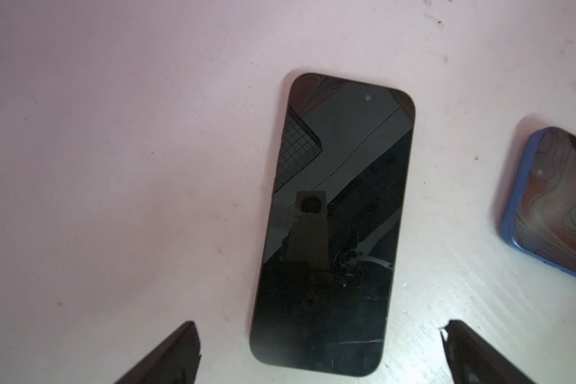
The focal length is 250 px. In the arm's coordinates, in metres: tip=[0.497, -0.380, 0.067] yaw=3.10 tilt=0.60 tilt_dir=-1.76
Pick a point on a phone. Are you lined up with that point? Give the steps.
Phone: at (329, 256)
Spot straight below the gripper: (314, 303)
Gap right in the picture ≈ 0.009 m
Gap up in the picture ≈ 0.023 m
Picture right, in the arm's axes = (cos(yaw), sin(yaw)) = (cos(3.10), sin(3.10)) = (-0.999, 0.042)
Picture up, in the arm's axes = (-sin(yaw), cos(yaw)) = (-0.042, -0.999)
Move = gap right · picture right + gap up · picture up = 0.009 · (-0.999, 0.042) + 0.023 · (-0.042, -0.999) = (-0.010, -0.023) m
Target = tip + move = (0.497, -0.380) + (-0.010, -0.023) = (0.487, -0.403) m
Length of the move = √((-0.010)² + (-0.023)²) = 0.025 m
Lined up (within 0.02 m)? 0.025 ≥ 0.02, so no
